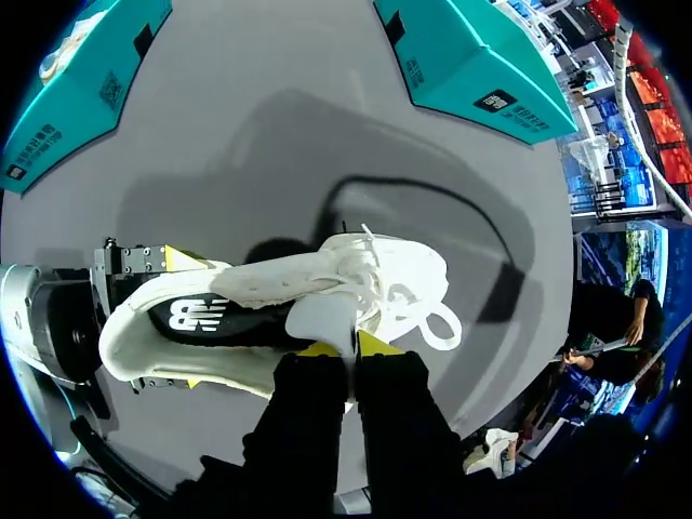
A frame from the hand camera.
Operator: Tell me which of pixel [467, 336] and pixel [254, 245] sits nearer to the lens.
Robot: Pixel [254, 245] is in front.
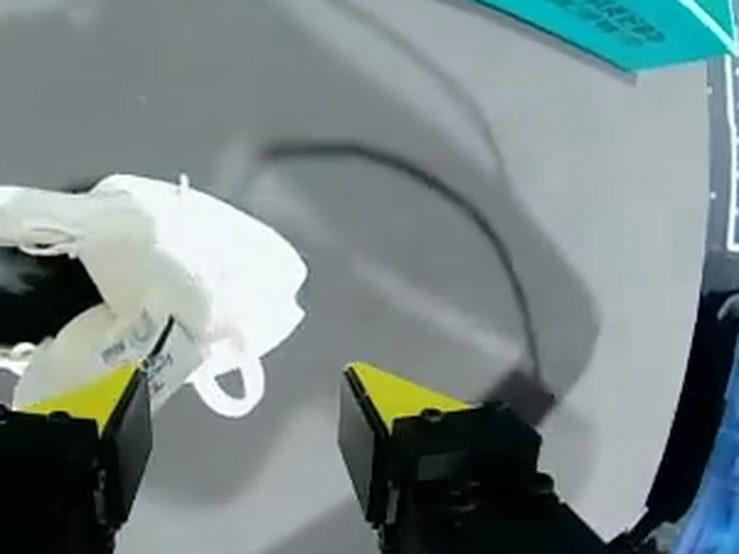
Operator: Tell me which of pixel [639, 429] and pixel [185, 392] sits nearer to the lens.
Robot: Pixel [185, 392] is in front.
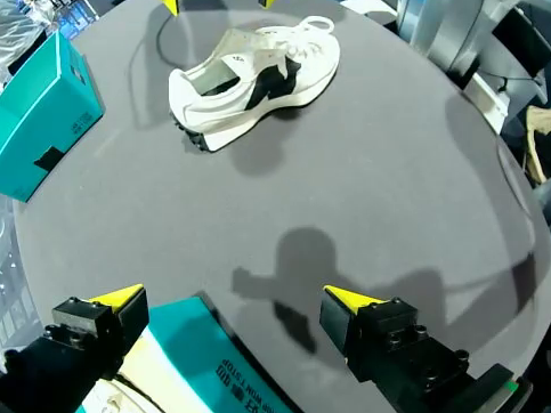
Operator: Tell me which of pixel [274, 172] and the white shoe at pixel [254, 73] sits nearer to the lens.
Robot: The white shoe at pixel [254, 73] is in front.
